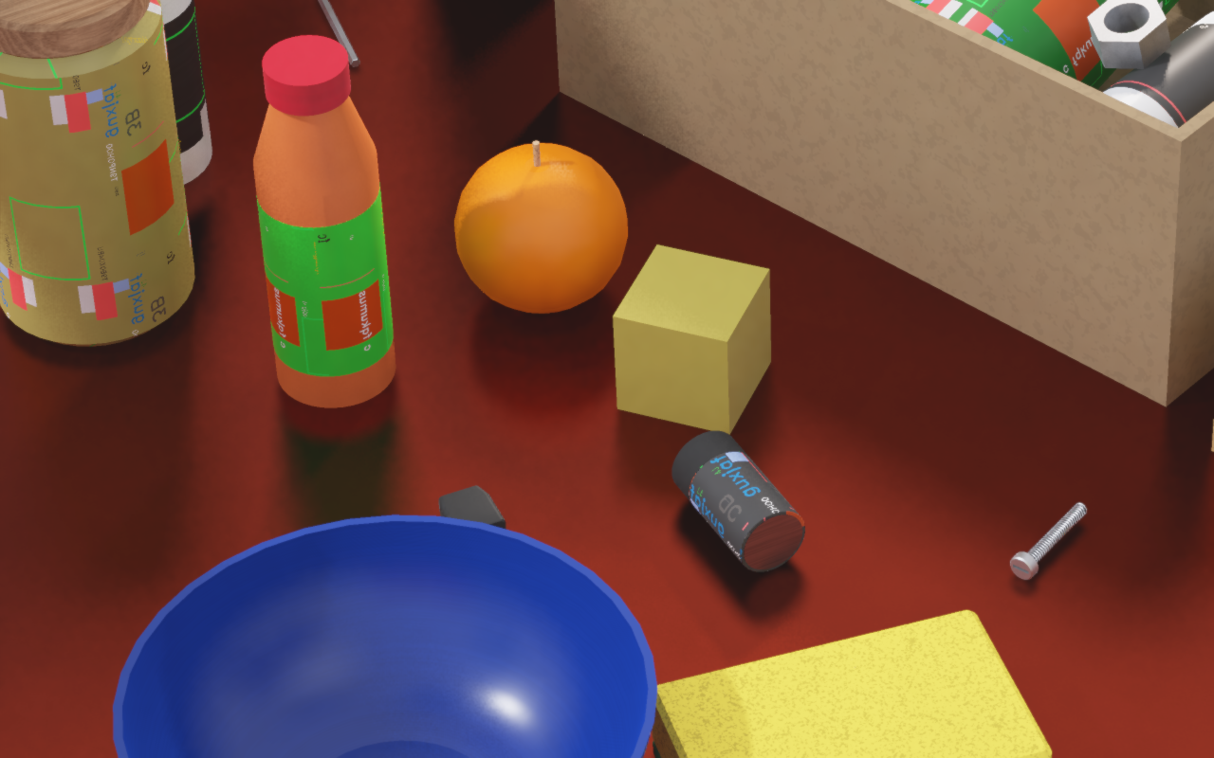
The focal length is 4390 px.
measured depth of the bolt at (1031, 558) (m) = 1.51
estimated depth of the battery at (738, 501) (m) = 1.52
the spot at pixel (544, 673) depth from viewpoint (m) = 1.46
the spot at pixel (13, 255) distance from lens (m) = 1.61
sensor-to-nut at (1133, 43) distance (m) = 1.60
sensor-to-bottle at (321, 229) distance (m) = 1.55
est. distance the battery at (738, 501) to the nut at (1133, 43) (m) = 0.23
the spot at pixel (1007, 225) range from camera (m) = 1.60
